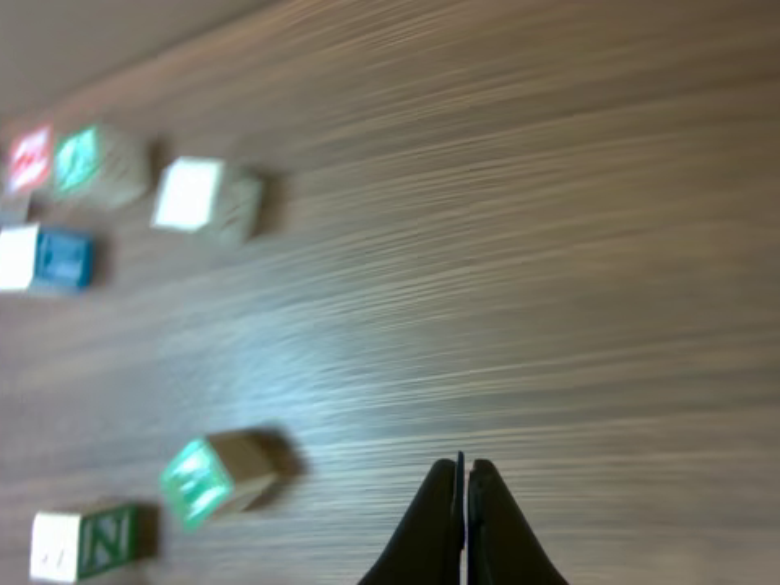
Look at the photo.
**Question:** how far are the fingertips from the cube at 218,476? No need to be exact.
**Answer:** 17 cm

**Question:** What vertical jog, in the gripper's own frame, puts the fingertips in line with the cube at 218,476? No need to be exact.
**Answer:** 9 cm down

